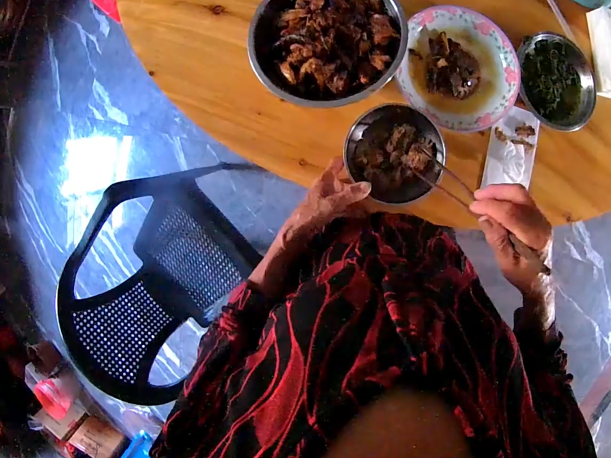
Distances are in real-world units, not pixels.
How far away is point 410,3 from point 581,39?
329mm

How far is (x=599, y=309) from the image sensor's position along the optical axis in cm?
114.0

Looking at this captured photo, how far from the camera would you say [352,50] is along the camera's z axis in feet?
1.277

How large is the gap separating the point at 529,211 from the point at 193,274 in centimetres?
95.9

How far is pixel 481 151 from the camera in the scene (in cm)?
43.8

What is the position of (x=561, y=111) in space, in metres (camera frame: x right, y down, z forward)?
(0.414, -0.199, 0.392)

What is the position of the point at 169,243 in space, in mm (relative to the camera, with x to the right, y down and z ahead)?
(-430, 44, 970)

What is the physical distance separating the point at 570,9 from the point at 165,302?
53.22 inches

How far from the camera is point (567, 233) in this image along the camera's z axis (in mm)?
1076

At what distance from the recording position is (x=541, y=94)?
393 millimetres

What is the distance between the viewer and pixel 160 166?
4.520ft

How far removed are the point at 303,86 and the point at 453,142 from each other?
23.6 centimetres

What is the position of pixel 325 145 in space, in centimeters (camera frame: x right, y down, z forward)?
(2.9, -12.6, 48.5)

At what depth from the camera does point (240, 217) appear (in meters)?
1.338

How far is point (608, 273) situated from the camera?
3.575ft

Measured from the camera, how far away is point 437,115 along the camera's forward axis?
429 mm

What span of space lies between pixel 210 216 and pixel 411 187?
2.124 ft
